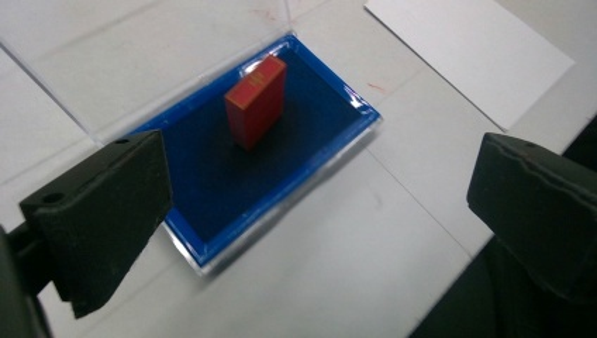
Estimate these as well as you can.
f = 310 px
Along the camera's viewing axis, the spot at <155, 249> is 159 mm out.
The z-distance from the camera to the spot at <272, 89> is 146 mm.
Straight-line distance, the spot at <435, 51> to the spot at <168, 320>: 249 mm.
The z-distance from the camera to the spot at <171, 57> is 206 mm.
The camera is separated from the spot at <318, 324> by 154 mm.
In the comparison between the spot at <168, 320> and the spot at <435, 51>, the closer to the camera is the spot at <168, 320>.
